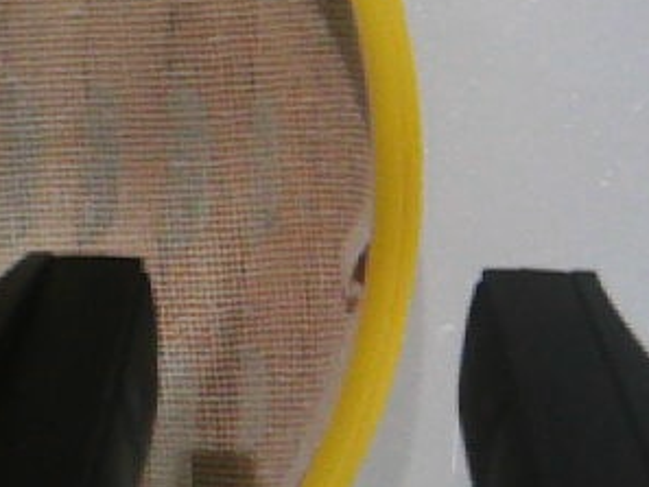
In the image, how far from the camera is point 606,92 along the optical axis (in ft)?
0.74

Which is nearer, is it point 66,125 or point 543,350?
point 543,350

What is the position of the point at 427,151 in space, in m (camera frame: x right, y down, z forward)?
(0.022, -0.020, 0.228)

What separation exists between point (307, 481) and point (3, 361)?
0.08m

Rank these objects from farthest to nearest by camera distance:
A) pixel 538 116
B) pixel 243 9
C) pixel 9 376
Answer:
pixel 538 116 → pixel 243 9 → pixel 9 376

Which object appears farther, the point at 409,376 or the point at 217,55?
the point at 409,376

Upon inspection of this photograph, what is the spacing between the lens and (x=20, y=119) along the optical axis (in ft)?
0.66

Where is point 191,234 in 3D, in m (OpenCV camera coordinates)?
(-0.025, -0.002, 0.201)

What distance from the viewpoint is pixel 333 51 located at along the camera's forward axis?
190 millimetres

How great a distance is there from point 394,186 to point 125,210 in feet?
0.20

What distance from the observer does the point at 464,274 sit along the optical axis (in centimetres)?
23.0

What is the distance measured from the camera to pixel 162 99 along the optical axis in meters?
0.20

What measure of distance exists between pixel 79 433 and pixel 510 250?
0.15 meters

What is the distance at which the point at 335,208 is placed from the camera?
197mm

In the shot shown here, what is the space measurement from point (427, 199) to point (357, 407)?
0.07 m

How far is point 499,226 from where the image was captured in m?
0.23

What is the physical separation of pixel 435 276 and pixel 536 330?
12.5cm

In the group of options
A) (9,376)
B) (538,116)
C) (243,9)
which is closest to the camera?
(9,376)

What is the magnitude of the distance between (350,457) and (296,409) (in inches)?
1.24

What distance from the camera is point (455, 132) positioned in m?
0.23

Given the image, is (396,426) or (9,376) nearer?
(9,376)

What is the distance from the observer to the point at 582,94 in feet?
0.74

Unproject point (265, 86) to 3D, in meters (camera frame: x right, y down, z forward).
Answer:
(-0.011, -0.029, 0.196)
